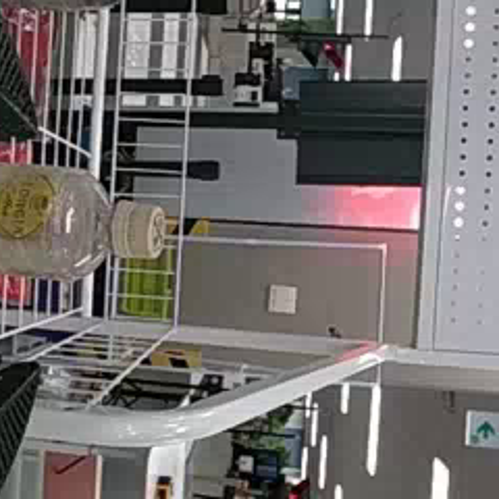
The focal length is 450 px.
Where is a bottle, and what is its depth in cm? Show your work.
Location: (13, 219)
Endpoints: (35, 275), (45, 167)
Apparent size = sqrt((45 - 35)^2 + (275 - 167)^2) = 108 px
Real size ≈ 5.7 cm
Depth = focal length * real size / apparent size = 450 * 5.7 / 108 = 23.8 cm
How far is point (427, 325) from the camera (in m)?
0.440
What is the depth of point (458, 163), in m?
0.437
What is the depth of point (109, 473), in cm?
304.0
